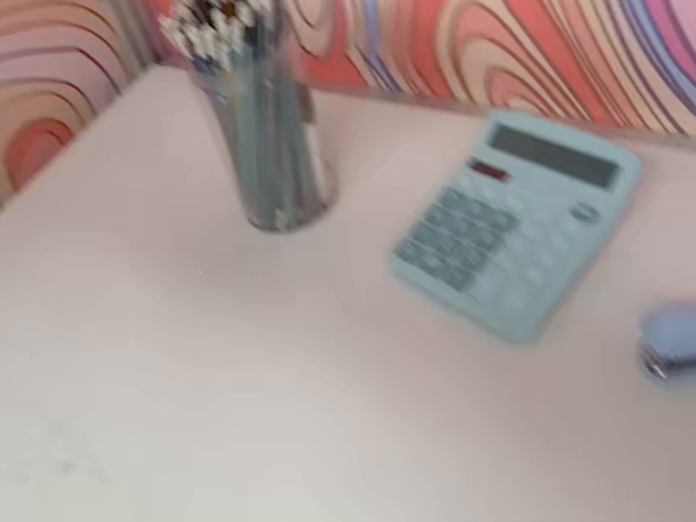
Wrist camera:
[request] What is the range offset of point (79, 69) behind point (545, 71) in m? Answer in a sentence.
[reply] The depth offset of point (79, 69) relative to point (545, 71) is 0.193 m.
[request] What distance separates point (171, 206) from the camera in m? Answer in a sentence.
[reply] Point (171, 206) has a depth from the camera of 0.651 m.
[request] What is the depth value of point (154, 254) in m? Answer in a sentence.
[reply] The distance between the lens and point (154, 254) is 0.611 m.
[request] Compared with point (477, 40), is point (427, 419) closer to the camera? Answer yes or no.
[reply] yes
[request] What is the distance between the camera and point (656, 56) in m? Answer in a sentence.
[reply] The image puts point (656, 56) at a depth of 0.558 m.
